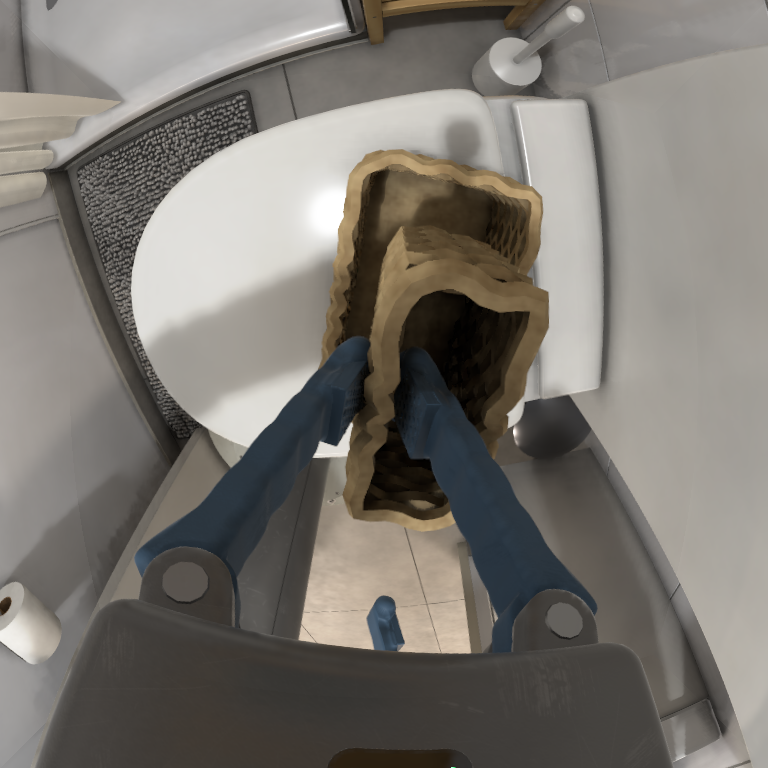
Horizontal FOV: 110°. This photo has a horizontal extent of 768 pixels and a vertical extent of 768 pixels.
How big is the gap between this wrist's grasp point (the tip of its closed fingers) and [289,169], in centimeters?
24.2

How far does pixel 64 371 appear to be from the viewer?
688 mm

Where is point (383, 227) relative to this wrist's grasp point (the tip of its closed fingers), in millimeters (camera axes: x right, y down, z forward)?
(1, -133, 157)

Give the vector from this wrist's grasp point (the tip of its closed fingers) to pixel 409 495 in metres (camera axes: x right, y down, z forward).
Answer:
(0.013, 0.057, 0.008)

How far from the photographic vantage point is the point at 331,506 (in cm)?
117.1

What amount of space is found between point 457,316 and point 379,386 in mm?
104

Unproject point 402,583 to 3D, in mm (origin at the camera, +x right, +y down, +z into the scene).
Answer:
(70, 754, 1384)

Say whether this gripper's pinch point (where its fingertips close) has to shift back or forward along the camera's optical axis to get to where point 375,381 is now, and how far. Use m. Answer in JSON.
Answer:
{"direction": "back", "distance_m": 0.036}

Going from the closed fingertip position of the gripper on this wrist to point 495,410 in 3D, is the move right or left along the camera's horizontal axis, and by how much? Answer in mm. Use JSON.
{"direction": "right", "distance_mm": 43}

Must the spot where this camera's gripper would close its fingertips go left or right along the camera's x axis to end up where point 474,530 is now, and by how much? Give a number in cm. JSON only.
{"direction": "right", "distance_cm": 2.7}

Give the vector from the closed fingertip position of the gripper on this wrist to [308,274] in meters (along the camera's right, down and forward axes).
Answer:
(-0.069, -0.098, 0.183)

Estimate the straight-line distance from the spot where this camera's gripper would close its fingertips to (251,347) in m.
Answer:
0.26

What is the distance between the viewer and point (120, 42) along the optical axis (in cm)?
48.7

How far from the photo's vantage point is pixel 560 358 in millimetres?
431

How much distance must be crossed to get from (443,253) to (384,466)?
4.53 inches

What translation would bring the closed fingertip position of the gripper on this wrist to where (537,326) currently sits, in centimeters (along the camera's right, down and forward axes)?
(5.3, -1.5, -4.9)

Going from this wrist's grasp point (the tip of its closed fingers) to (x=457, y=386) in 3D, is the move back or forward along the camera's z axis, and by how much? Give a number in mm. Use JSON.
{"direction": "forward", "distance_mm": 21}

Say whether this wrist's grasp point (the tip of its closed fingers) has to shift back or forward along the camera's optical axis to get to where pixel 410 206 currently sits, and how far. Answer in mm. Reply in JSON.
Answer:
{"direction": "forward", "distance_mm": 147}

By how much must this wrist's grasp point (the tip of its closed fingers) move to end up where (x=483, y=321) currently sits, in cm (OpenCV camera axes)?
(4.8, -2.5, 0.8)

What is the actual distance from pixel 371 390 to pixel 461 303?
0.344 ft
